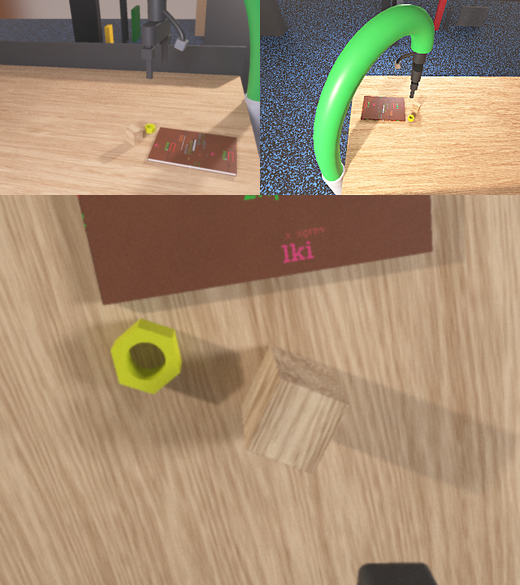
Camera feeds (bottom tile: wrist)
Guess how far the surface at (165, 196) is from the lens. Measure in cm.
The distance from the camera to the surface at (165, 196) is 28.1cm.
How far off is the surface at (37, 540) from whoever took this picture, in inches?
In camera coordinates, the surface at (37, 540) has a depth of 14.2in.
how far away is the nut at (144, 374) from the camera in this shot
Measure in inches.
In camera coordinates, the nut at (144, 374) has a depth of 12.4in.
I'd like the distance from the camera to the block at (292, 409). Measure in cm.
Seen from the camera, the block at (292, 409) lies at a depth of 28.4cm.
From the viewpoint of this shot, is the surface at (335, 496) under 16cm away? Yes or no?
No
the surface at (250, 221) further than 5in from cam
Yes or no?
Yes
